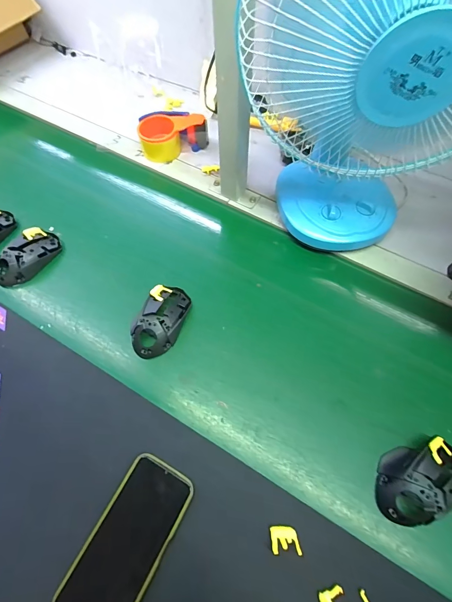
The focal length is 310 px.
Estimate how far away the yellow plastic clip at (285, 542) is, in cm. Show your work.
Edge pixels: (270, 541), (299, 541)
Real span: about 3.2 cm
Span in pixels = 299 - 270 = 29 px
Depth = focal length * real span / span in pixels = 310 * 3.2 / 29 = 34.2 cm
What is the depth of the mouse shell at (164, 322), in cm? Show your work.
Edge pixels: (177, 287), (142, 358)
Real span: about 11.9 cm
Span in pixels = sqrt((177 - 142)^2 + (358 - 287)^2) = 79 px
Depth = focal length * real span / span in pixels = 310 * 11.9 / 79 = 46.7 cm
